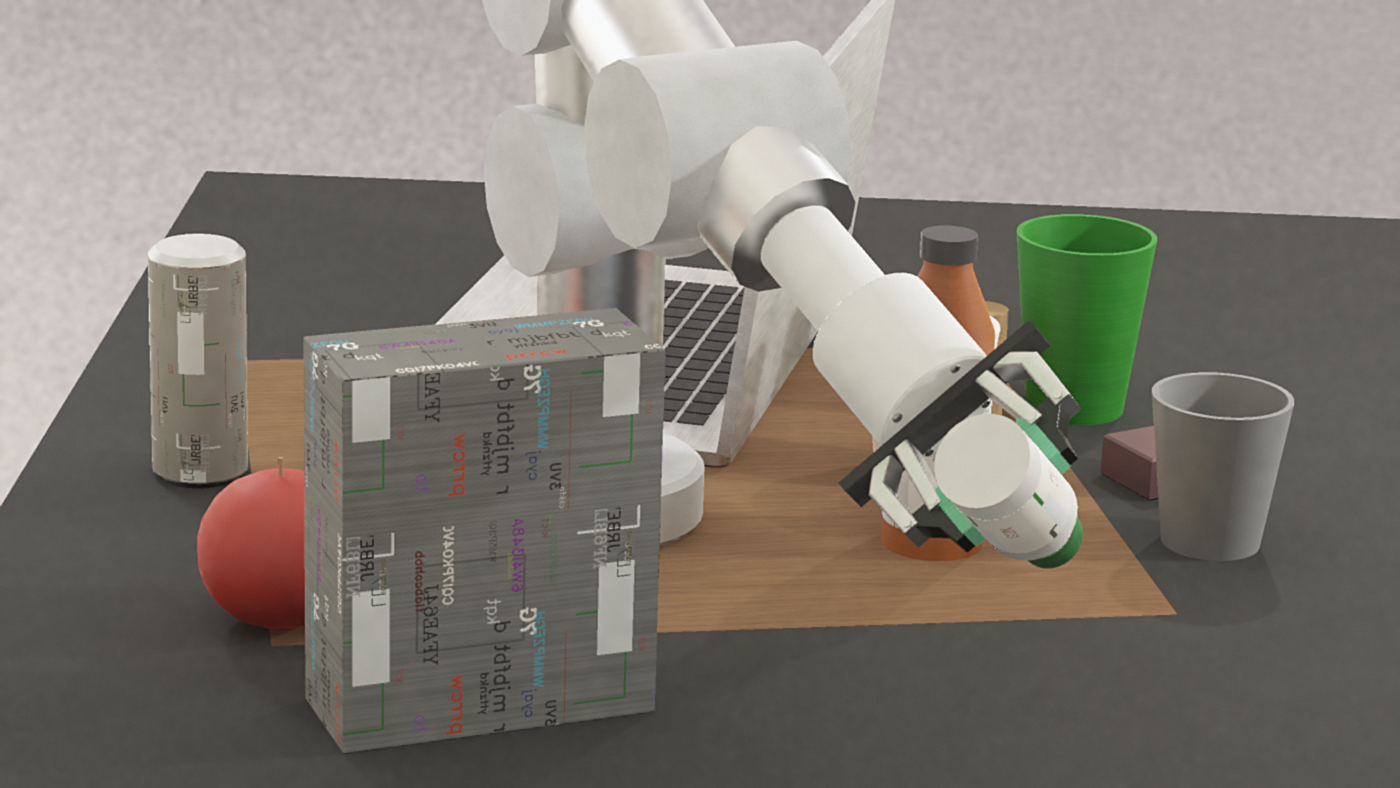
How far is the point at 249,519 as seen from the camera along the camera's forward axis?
1.733 metres

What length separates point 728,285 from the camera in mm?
2295

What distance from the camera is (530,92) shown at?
5.390m

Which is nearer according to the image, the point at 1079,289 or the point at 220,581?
the point at 220,581

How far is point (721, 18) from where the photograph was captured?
19.334 feet

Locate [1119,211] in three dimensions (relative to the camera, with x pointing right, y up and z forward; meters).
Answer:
(0.302, 0.132, 2.531)

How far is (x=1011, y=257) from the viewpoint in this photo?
2.415 metres

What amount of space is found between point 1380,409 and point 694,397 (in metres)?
0.422

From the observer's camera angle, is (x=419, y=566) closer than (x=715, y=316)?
Yes

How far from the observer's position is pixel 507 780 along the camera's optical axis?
5.302 ft

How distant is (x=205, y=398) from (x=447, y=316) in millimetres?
309

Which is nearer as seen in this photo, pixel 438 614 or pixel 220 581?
pixel 438 614

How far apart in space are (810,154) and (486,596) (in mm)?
256

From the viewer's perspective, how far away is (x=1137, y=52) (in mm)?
5760

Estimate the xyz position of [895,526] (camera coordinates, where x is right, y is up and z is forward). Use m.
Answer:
(0.105, -0.071, 1.890)

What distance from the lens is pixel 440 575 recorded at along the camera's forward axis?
1.625 m

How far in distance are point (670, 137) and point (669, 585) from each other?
0.305 m
